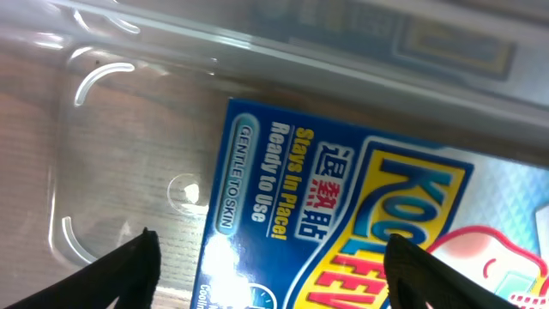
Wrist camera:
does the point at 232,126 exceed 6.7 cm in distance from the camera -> yes
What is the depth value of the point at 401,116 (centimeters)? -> 12.7 cm
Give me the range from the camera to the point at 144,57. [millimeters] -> 120 mm
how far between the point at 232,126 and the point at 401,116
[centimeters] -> 8.1 cm
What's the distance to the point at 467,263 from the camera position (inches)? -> 4.1 in
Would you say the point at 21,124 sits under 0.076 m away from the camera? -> no
